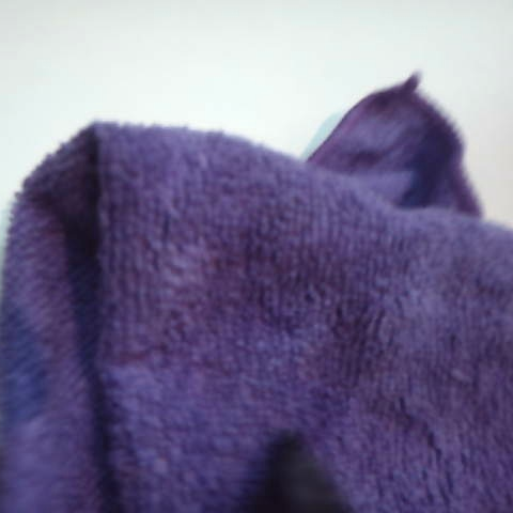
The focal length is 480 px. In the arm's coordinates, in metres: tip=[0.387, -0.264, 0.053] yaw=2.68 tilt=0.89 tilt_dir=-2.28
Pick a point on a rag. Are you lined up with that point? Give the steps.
Rag: pixel (252, 300)
Spot straight below the gripper: (149, 452)
Offset right in the image ≈ 0.018 m
Offset up in the image ≈ 0.030 m
Image right, in the arm's axes = (cos(yaw), sin(yaw)) = (cos(2.68), sin(2.68)) = (-0.895, 0.445)
Image up, in the arm's axes = (-sin(yaw), cos(yaw)) = (-0.445, -0.895)
Move = offset right × image right + offset up × image up = 0.018 × (-0.895, 0.445) + 0.030 × (-0.445, -0.895) = (-0.029, -0.019) m
New position = tip + move = (0.387, -0.264) + (-0.029, -0.019) = (0.358, -0.283) m
Distance to move = √((-0.029)² + (-0.019)²) = 0.035 m
Lined up (within 0.02 m)? 0.035 ≥ 0.02, so no
